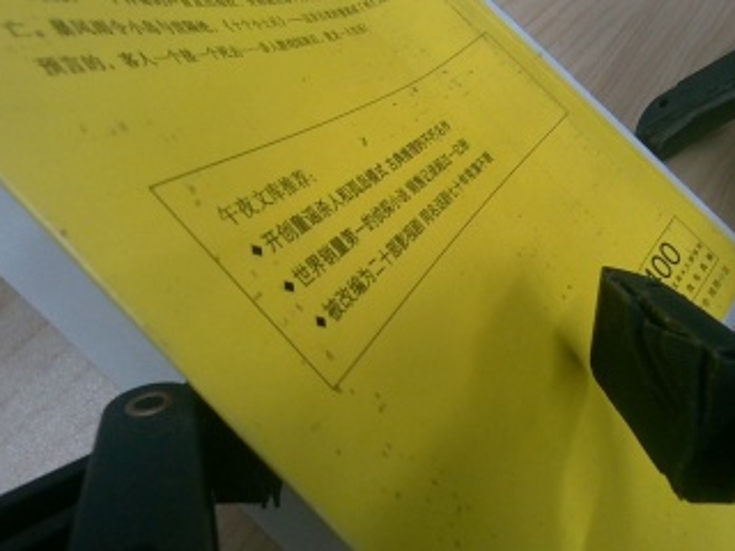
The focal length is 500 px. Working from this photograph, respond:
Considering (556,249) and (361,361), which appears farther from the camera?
(556,249)

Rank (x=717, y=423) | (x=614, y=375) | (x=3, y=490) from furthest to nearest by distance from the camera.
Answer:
(x=3, y=490)
(x=614, y=375)
(x=717, y=423)

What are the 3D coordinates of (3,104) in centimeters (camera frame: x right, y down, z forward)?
(-4.9, -2.3, 7.1)

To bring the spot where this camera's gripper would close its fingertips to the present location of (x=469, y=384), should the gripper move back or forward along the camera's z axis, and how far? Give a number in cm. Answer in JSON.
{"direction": "back", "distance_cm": 2.9}

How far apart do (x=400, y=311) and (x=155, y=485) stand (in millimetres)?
45

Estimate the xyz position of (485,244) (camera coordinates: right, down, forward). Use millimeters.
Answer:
(24, -6, 101)

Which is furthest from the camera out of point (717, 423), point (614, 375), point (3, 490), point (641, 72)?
point (641, 72)

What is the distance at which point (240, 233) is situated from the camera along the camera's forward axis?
7.8cm

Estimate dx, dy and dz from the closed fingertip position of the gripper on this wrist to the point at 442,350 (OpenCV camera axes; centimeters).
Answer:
(-0.5, 0.5, -2.8)

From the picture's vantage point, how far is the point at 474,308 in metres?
0.092

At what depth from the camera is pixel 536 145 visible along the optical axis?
0.125 meters

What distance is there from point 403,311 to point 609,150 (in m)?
0.090

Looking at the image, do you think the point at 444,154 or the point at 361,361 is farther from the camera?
the point at 444,154

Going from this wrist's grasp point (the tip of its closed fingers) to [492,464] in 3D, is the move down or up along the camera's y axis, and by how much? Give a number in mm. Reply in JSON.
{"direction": "down", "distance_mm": 23}

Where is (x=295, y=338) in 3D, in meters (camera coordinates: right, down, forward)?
(-0.010, 0.009, 0.074)

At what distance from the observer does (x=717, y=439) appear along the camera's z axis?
62 millimetres

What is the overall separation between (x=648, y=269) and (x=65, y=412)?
13.9cm

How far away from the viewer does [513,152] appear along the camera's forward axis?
4.73 inches

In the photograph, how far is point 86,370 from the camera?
0.351 feet

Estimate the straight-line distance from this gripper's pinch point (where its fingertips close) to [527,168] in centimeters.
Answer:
4.0

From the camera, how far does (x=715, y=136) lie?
174 millimetres

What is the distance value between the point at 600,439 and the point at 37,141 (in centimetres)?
10.2

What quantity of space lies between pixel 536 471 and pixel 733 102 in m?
0.133

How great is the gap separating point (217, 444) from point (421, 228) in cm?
5.2

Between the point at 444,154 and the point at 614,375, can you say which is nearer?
the point at 614,375

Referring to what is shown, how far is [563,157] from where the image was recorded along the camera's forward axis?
0.415 feet

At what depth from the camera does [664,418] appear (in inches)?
2.78
